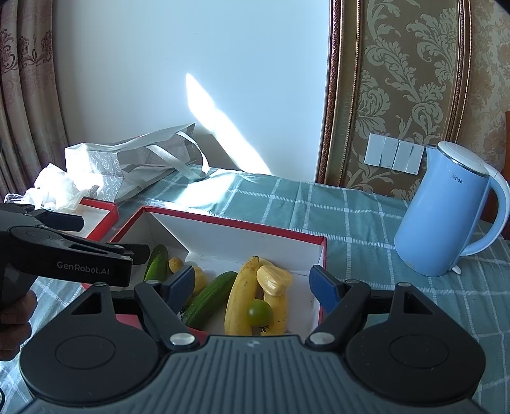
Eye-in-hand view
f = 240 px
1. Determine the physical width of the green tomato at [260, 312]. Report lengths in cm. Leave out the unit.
3.1
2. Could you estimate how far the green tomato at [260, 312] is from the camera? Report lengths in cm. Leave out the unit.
26.8
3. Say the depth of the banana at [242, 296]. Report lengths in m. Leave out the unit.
0.305
